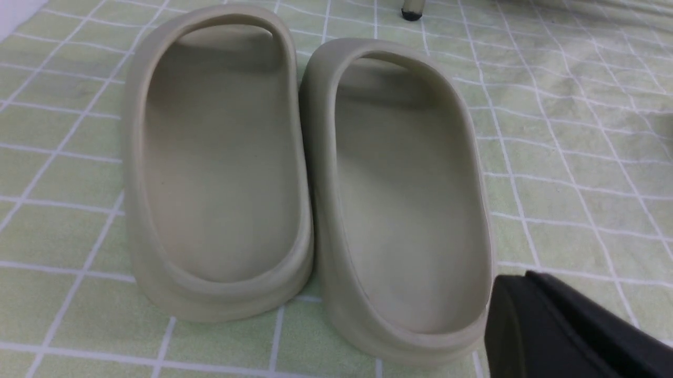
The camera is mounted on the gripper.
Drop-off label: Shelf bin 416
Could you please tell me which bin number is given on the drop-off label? The label gives bin number 416.
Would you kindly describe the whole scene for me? Two greyish-tan slippers sit side by side on a pale green surface with a grid of white lines. A dark part, likely belonging to the gripper, reaches in at the lower right. A small object with a dark end is partly visible at the top edge.
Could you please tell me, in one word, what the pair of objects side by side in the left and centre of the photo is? Slippers
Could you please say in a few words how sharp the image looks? Slightly soft, but clear enough.
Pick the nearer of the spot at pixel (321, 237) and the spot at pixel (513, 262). The spot at pixel (321, 237) sits closer.
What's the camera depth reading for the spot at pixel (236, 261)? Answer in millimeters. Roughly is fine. Looks like 222 millimetres.
